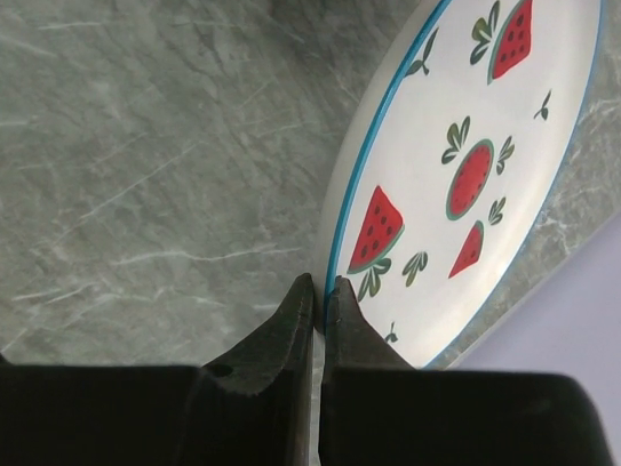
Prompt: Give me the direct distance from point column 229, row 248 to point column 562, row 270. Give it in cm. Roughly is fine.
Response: Roughly 41 cm

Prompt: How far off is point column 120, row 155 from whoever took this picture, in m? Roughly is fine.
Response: Roughly 0.28 m

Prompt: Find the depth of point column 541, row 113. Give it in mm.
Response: Roughly 232 mm

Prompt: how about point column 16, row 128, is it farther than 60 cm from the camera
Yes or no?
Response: No

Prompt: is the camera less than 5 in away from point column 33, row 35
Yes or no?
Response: No

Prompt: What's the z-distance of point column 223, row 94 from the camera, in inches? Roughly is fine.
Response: Roughly 12 in

